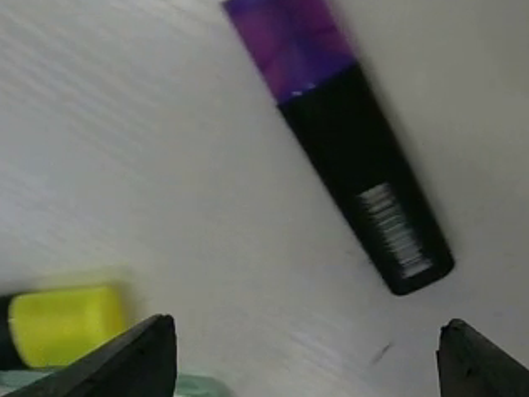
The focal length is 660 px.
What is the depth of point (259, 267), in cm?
22.1
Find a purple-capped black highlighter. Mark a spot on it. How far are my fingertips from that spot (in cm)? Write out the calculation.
Where the fingertips would meet: pixel (304, 331), depth ≈ 14.9 cm
Purple-capped black highlighter: pixel (336, 127), depth ≈ 19.0 cm
Forward = object depth - fingertip depth = 19.0 - 14.9 = 4.1 cm
Right of the fingertips ≈ 0.8 cm
Down from the fingertips ≈ -5.4 cm
Total distance = √(forward² + right² + down²) = √(4.1² + 0.8² + (-5.4)²) = 6.8 cm
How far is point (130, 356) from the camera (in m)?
0.12
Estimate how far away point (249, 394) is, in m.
0.24
